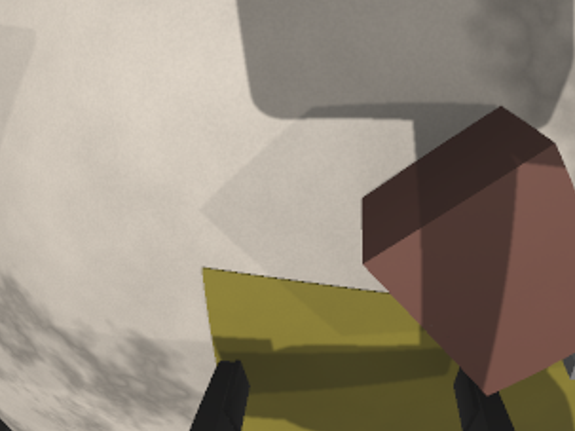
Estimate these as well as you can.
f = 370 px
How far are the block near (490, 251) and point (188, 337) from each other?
97 mm
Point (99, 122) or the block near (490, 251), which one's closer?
the block near (490, 251)
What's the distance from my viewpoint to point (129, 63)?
74 mm
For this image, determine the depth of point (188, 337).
115 mm
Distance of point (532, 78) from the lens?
60 mm
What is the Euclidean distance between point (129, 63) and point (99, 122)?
17 mm
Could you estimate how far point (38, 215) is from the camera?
100 mm
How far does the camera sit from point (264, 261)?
94 mm
